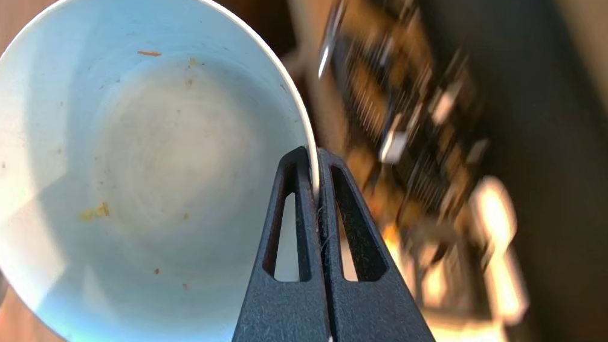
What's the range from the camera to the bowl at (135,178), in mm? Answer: 175 mm.
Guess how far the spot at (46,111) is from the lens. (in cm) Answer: 15 cm.
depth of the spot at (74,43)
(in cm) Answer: 13 cm.
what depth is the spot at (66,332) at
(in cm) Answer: 13 cm.
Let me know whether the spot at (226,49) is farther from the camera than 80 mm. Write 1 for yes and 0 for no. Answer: 1
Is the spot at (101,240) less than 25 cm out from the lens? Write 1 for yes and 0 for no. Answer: 1
